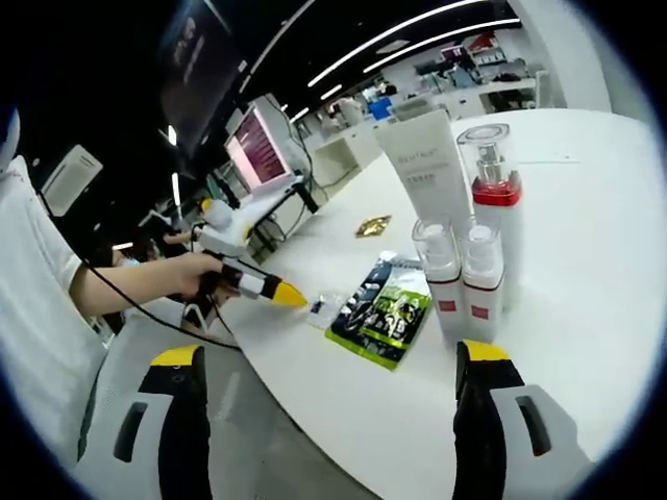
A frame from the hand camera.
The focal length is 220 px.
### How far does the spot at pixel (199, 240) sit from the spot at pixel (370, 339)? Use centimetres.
roughly 27.8 centimeters

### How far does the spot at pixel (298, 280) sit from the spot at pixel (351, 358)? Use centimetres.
roughly 23.1 centimeters

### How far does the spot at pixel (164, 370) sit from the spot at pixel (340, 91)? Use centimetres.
roughly 582.7 centimeters

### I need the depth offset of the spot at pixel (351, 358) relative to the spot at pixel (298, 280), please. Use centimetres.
roughly -20.5 centimeters

